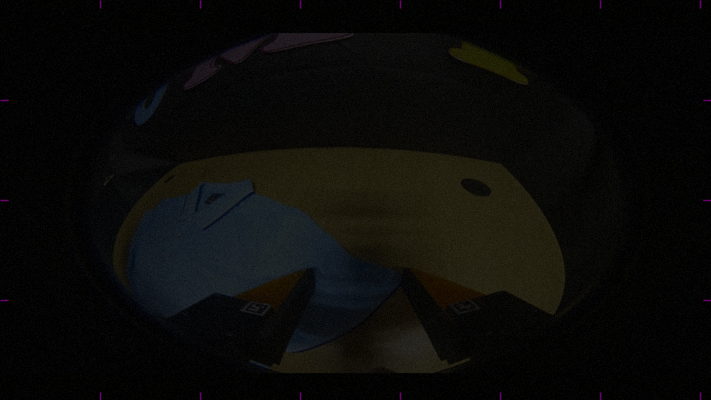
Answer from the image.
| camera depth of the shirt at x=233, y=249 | 156 millimetres |
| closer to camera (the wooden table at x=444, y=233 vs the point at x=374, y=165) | the wooden table at x=444, y=233 |
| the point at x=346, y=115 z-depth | 294 millimetres |
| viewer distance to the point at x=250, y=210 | 195 millimetres |
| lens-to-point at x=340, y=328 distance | 103 millimetres |
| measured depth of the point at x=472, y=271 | 139 millimetres |
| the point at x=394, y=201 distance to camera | 219 millimetres |
